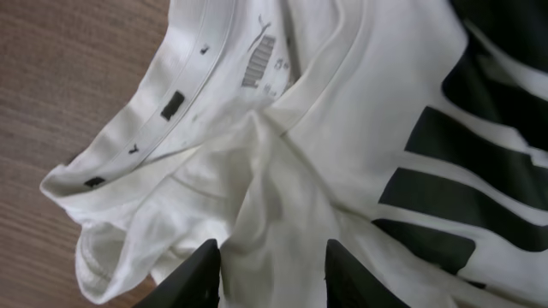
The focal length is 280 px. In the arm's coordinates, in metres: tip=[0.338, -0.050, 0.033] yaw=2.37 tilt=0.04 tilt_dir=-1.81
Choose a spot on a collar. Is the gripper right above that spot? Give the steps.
Collar: pixel (184, 94)
Where the gripper would land: (272, 232)
Error right in the picture ≈ -0.035 m
Error up in the picture ≈ 0.046 m
Picture right, in the arm's axes = (cos(yaw), sin(yaw)) = (cos(2.37), sin(2.37)) = (-0.717, 0.697)
Picture up, in the arm's axes = (-sin(yaw), cos(yaw)) = (-0.697, -0.717)
Move = error right · picture right + error up · picture up = -0.035 · (-0.717, 0.697) + 0.046 · (-0.697, -0.717) = (-0.007, -0.057) m
Goal = tip + move = (0.338, -0.050) + (-0.007, -0.057) = (0.331, -0.107) m
Distance to move = √((-0.007)² + (-0.057)²) = 0.057 m
Lined up (within 0.02 m)? 0.057 ≥ 0.02, so no
